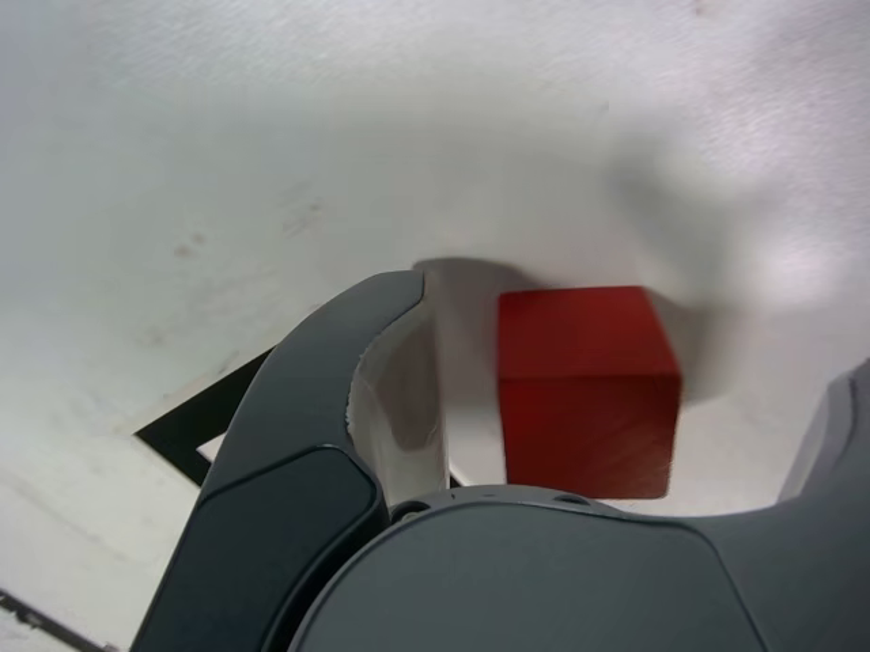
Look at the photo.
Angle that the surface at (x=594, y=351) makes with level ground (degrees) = 89
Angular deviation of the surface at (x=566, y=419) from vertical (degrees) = 85
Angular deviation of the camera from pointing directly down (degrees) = 33
